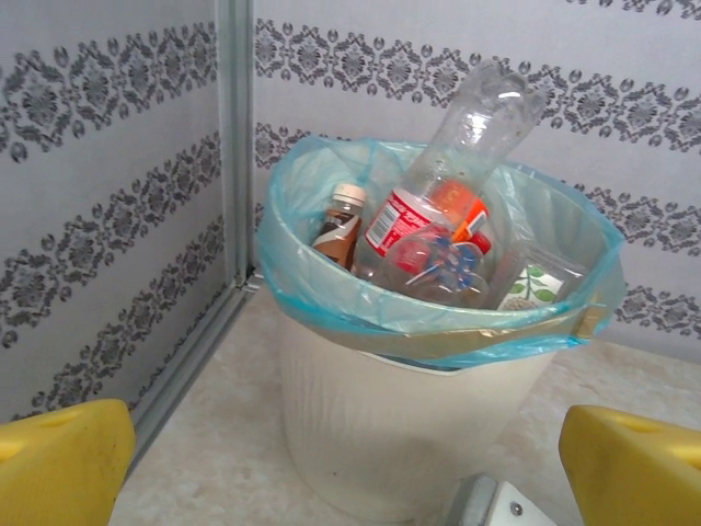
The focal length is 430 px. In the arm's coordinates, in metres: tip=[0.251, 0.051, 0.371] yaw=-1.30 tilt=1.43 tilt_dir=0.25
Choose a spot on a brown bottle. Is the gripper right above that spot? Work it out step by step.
Brown bottle: at (334, 232)
Spot straight below the gripper: below the image
Offset right in the image ≈ 0.005 m
Offset up in the image ≈ 0.303 m
Image right, in the arm's axes = (cos(yaw), sin(yaw)) = (cos(-1.30), sin(-1.30)) = (0.267, -0.964)
Image up, in the arm's axes = (-sin(yaw), cos(yaw)) = (0.964, 0.267)
Move = offset right * image right + offset up * image up = 0.005 * (0.267, -0.964) + 0.303 * (0.964, 0.267) = (0.293, 0.076) m
New position = tip + move = (0.251, 0.051) + (0.293, 0.076) = (0.544, 0.127) m
Distance to move = sqrt(0.293^2 + 0.076^2) = 0.303 m
Lined up (within 0.02 m)? 0.303 >= 0.02, so no
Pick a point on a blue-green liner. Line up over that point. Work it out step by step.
Blue-green liner: at (330, 294)
Spot straight below the gripper: below the image
Offset right in the image ≈ 0.001 m
Offset up in the image ≈ 0.149 m
Image right, in the arm's axes = (cos(yaw), sin(yaw)) = (cos(-1.30), sin(-1.30)) = (0.267, -0.964)
Image up, in the arm's axes = (-sin(yaw), cos(yaw)) = (0.964, 0.267)
Move = offset right * image right + offset up * image up = 0.001 * (0.267, -0.964) + 0.149 * (0.964, 0.267) = (0.144, 0.039) m
New position = tip + move = (0.251, 0.051) + (0.144, 0.039) = (0.395, 0.090) m
Distance to move = sqrt(0.144^2 + 0.039^2) = 0.149 m
Lined up before moving (within 0.02 m)? 0.149 >= 0.02, so no
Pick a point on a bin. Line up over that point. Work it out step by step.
Bin: at (383, 429)
Spot straight below the gripper: below the image
Offset right in the image ≈ 0.055 m
Offset up in the image ≈ 0.138 m
Image right, in the arm's axes = (cos(yaw), sin(yaw)) = (cos(-1.30), sin(-1.30)) = (0.267, -0.964)
Image up, in the arm's axes = (-sin(yaw), cos(yaw)) = (0.964, 0.267)
Move = offset right * image right + offset up * image up = 0.055 * (0.267, -0.964) + 0.138 * (0.964, 0.267) = (0.148, -0.016) m
New position = tip + move = (0.251, 0.051) + (0.148, -0.016) = (0.399, 0.035) m
Distance to move = sqrt(0.148^2 + (-0.016)^2) = 0.149 m
Lined up before moving (within 0.02 m)? 0.149 >= 0.02, so no
